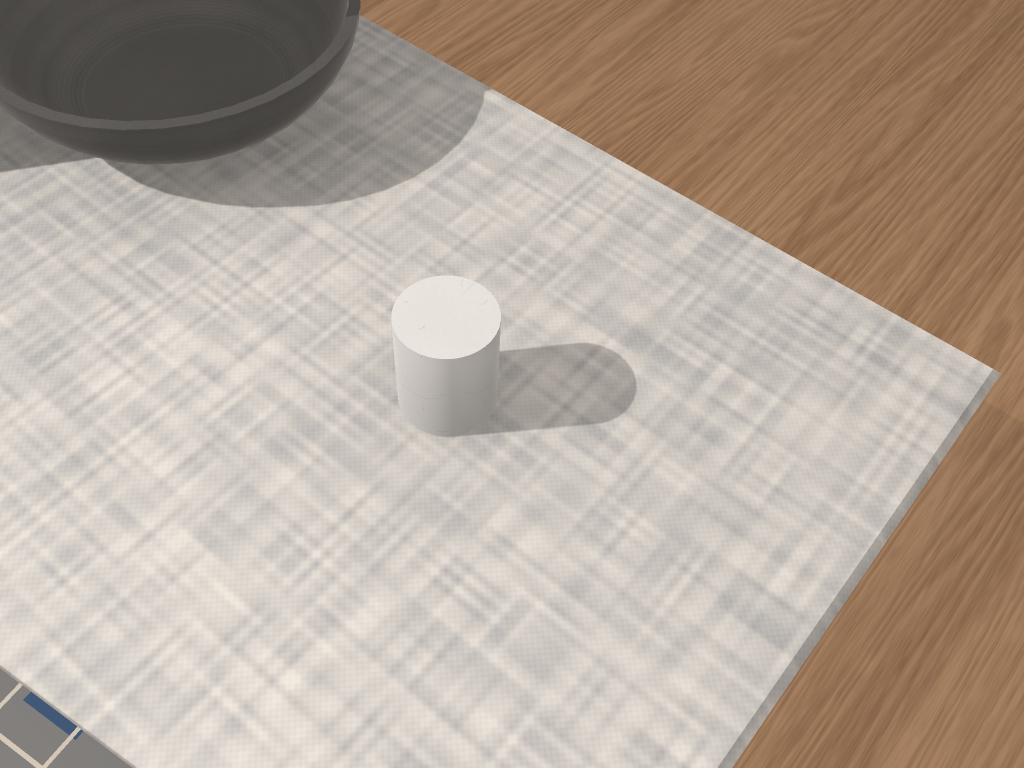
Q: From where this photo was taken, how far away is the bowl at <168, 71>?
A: about 28.1 cm
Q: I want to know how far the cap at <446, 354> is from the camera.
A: about 19.8 cm
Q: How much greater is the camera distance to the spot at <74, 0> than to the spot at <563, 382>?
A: about 5.4 cm
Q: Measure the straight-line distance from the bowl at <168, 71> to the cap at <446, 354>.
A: about 14.0 cm
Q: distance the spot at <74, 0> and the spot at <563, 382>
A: about 17.5 cm
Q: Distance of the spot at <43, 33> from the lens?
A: about 27.6 cm
